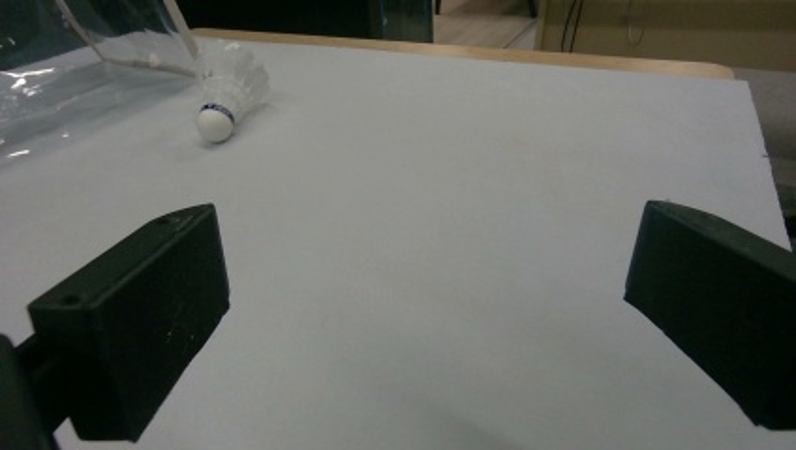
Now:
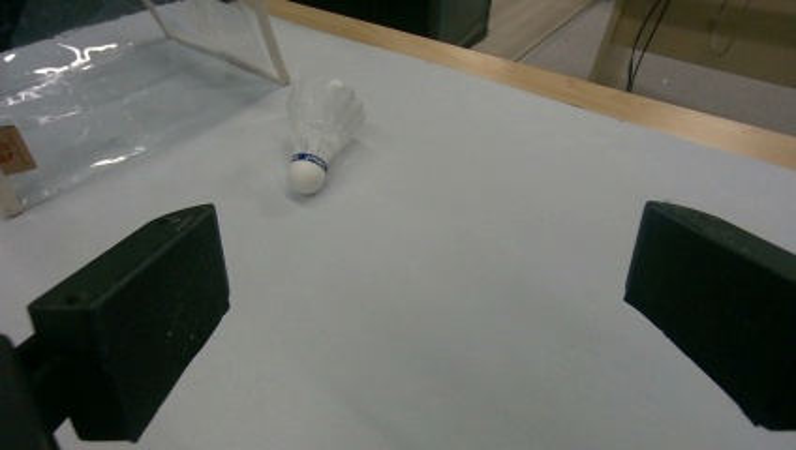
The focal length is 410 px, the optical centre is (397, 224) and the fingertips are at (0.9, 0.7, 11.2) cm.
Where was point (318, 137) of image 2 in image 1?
[221, 91]
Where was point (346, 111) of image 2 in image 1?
[246, 69]
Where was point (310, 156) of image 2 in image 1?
[214, 105]
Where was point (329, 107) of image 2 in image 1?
[228, 65]
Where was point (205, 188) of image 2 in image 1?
[126, 151]
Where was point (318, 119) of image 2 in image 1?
[218, 75]
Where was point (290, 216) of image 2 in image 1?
[199, 160]
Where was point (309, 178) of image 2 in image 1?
[216, 125]
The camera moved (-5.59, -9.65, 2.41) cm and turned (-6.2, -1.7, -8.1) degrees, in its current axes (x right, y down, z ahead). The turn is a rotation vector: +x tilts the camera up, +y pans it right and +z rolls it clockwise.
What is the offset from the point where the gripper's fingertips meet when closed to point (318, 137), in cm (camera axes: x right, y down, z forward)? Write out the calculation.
Match in image 1: (221, 91)
Lens distortion: small
Without the rotation = (221, 91) rotated by (6.2, 1.7, 8.1) degrees = (252, 18)
Parallax in y = 18 - 137 = -119 px
Pixels from centre = 18 - 224 = -206 px
Depth = (focal length × move down - pixels from centre × move ahead) / parallax = (410 × (-9.65) - (-206) × 2.41) / (-119) = (-3956.5 - (-496.46)) / (-119) = -3460.04 / (-119) = 29.1 cm
Right of the camera = (x - centre x) × depth / focal length = (318 - 397) × 29.1 / 410 = -5.6 cm
Down from the camera = (y - centre y) × depth / focal length = (137 - 224) × 29.1 / 410 = -6.2 cm
From the fingertips = (right, down, depth) - fingertips = (-5.6, -6.2, 29.1) - (0.9, 0.7, 11.2) = (-6.5, -6.9, 17.9) cm
Between the fingers? no
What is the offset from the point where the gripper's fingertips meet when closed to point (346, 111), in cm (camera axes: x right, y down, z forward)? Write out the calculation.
Match in image 1: (246, 69)
Lens distortion: small
Without the rotation = (246, 69) rotated by (6.2, 1.7, 8.1) degrees = (280, -2)
Parallax in y = -2 - 111 = -113 px
Pixels from centre = -2 - 224 = -226 px
Depth = (focal length × move down - pixels from centre × move ahead) / parallax = (410 × (-9.65) - (-226) × 2.41) / (-113) = (-3956.5 - (-544.66)) / (-113) = -3411.84 / (-113) = 30.2 cm
Right of the camera = (x - centre x) × depth / focal length = (346 - 397) × 30.2 / 410 = -3.8 cm
Down from the camera = (y - centre y) × depth / focal length = (111 - 224) × 30.2 / 410 = -8.3 cm
From the fingertips = (right, down, depth) - fingertips = (-3.8, -8.3, 30.2) - (0.9, 0.7, 11.2) = (-4.7, -9.0, 19.0) cm
Between the fingers? no
